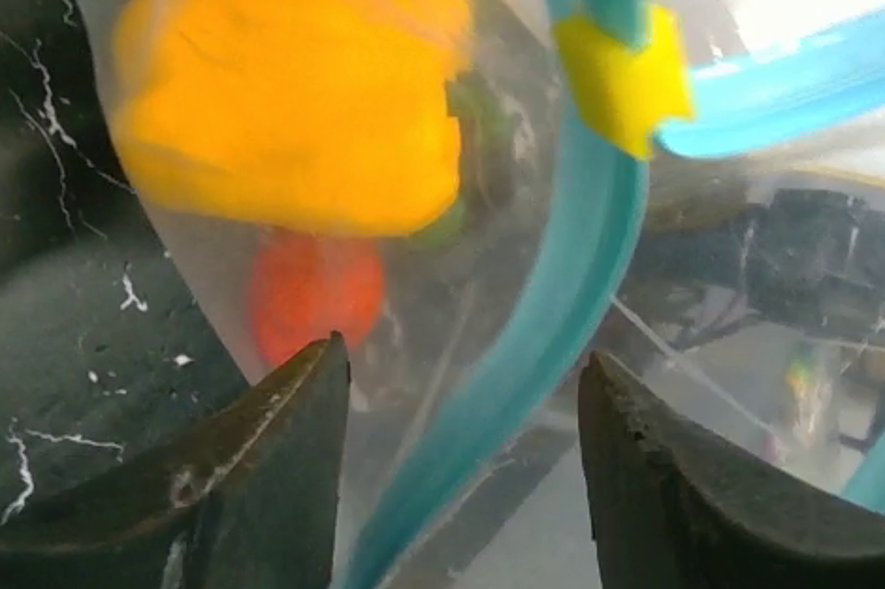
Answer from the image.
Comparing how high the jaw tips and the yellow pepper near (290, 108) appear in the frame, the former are lower.
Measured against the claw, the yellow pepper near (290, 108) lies left.
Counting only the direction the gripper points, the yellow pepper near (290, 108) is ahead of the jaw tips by 58 millimeters.
